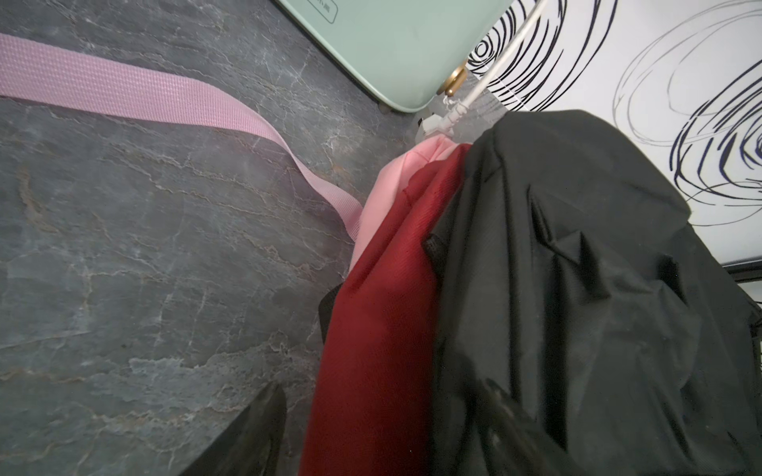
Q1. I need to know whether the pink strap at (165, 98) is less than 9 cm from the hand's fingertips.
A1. Nope.

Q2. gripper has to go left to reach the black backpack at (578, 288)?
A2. Nope.

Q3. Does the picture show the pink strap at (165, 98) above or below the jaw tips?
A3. Above.

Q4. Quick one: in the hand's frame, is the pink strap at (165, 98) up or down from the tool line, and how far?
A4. Up by 8.7 cm.

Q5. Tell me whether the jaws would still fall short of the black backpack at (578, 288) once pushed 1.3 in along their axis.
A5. Yep.

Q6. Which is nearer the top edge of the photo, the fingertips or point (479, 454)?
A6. The fingertips.

